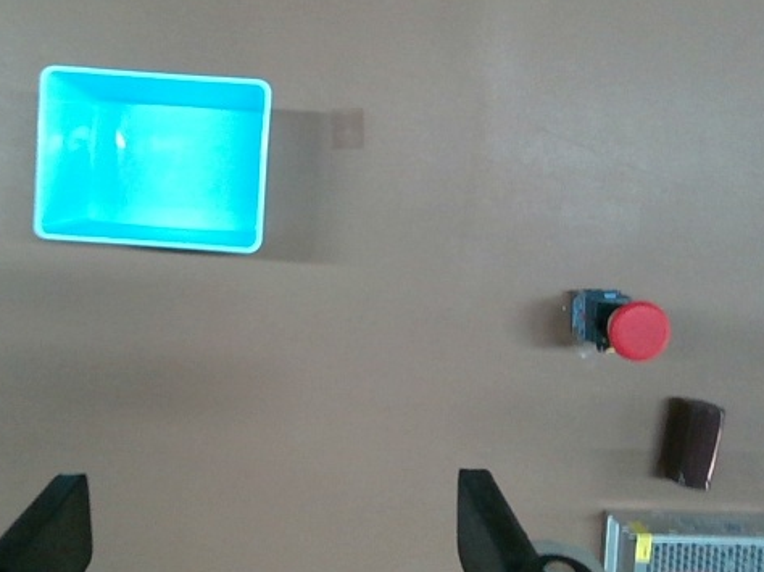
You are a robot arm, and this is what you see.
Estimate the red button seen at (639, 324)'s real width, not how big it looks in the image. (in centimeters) 4.1
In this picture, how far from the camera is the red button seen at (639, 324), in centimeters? 40.2
